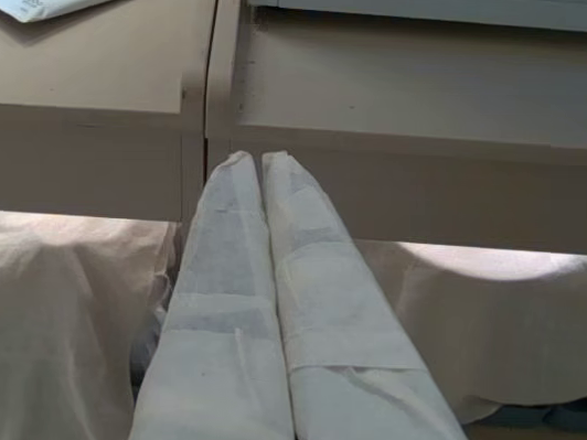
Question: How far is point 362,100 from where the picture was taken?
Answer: 46.8 centimeters

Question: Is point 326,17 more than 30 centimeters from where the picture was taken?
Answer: yes

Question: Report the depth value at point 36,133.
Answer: 44.6 centimeters

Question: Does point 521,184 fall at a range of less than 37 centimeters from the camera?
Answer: no

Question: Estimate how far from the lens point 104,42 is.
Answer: 48.8 centimeters

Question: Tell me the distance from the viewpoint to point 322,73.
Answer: 48.7 centimeters

